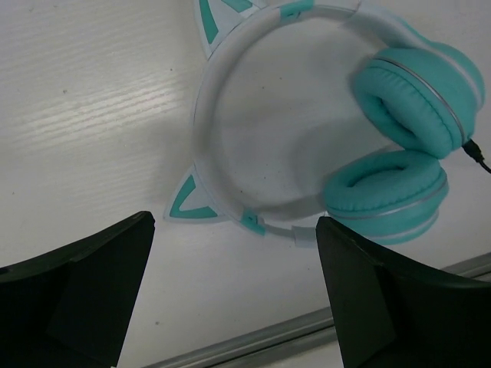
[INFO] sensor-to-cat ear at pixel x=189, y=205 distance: 22.8 centimetres
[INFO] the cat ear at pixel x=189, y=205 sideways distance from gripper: left: 3.6 centimetres
